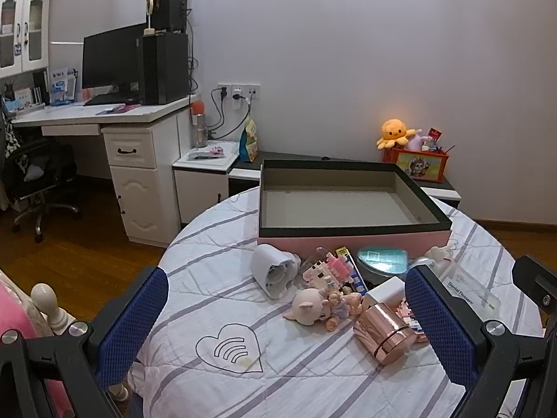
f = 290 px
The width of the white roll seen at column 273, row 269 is 5.5 centimeters.
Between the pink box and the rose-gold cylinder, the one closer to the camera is the rose-gold cylinder.
